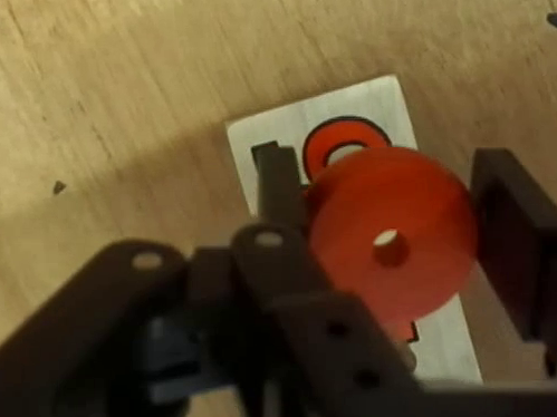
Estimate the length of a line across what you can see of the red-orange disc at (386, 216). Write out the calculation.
Physical size ≈ 3.5 cm
Endpoints: (346, 156), (445, 302)
Size in the image = √((445 - 346)² + (302 - 156)²) = 176 px
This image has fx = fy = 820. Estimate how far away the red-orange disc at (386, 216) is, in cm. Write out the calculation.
Distance from the camera = focal length · physical size / size in the image = 820 · 3.5 / 176 = 16.3 cm
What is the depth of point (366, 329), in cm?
9.7
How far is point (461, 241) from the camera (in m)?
0.162
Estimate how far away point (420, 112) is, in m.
0.254
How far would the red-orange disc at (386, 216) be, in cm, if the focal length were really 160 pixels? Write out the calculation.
Distance from the camera = focal length · physical size / size in the image = 160 · 3.5 / 176 = 3.2 cm
